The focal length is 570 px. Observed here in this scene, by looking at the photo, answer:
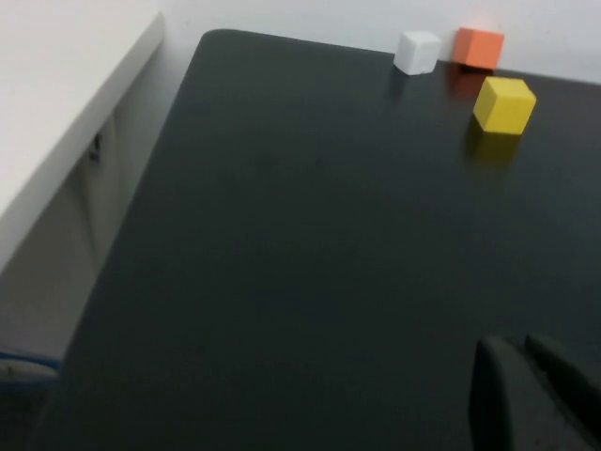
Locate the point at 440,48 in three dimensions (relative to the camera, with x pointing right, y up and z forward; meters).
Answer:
(0.155, 0.199, 0.613)

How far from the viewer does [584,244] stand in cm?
38.8

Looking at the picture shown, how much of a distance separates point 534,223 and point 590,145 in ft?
0.501

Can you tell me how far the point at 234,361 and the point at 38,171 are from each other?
0.636ft

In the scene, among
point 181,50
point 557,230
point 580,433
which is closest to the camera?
point 580,433

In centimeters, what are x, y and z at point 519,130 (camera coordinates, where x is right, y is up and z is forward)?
(19.5, 9.0, 50.0)

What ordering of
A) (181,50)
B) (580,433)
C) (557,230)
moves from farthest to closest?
1. (181,50)
2. (557,230)
3. (580,433)

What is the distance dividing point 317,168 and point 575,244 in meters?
0.187

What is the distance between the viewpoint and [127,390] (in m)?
0.268

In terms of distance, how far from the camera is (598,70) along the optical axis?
61.3 cm

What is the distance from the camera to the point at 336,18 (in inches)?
23.23

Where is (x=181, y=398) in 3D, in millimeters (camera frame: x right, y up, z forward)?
(-54, -78, 267)

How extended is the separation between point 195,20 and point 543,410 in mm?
587

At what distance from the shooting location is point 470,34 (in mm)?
579

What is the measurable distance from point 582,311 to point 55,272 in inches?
23.53

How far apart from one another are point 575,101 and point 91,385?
1.732 feet

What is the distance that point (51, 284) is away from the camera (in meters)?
0.719

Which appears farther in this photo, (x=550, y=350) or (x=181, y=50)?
(x=181, y=50)

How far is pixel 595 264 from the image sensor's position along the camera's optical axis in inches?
14.69

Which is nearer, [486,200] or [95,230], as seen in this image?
[486,200]

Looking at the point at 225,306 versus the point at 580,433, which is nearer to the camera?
the point at 580,433

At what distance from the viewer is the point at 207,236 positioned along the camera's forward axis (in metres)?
0.358

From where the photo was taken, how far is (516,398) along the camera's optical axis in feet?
0.279
